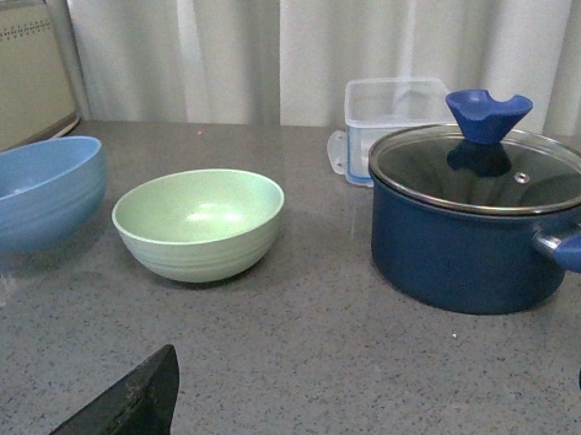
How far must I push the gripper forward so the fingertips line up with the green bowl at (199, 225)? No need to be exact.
0.32 meters.
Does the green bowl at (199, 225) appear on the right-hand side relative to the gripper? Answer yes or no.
No.
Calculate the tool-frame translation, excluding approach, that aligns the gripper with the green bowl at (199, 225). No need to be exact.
It's 0.13 meters to the left and 0.14 meters down in the gripper's frame.
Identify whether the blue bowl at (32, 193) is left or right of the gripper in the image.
That's left.
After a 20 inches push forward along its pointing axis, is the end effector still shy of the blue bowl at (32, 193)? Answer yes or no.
No.
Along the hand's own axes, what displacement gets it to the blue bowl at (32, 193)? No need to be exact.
The fingertips will meet the blue bowl at (32, 193) after a gripper-frame move of 0.22 meters to the left, 0.07 meters down and 0.24 meters forward.
